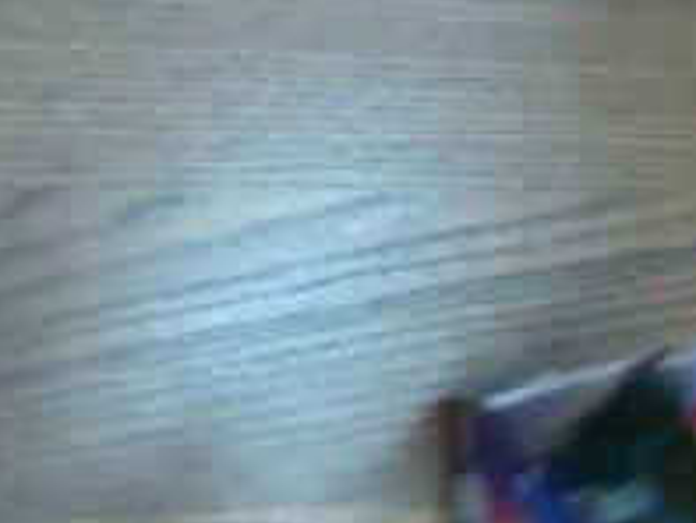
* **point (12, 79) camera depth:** 435 millimetres
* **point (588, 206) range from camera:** 478 millimetres
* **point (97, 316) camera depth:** 431 millimetres
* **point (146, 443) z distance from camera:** 429 millimetres
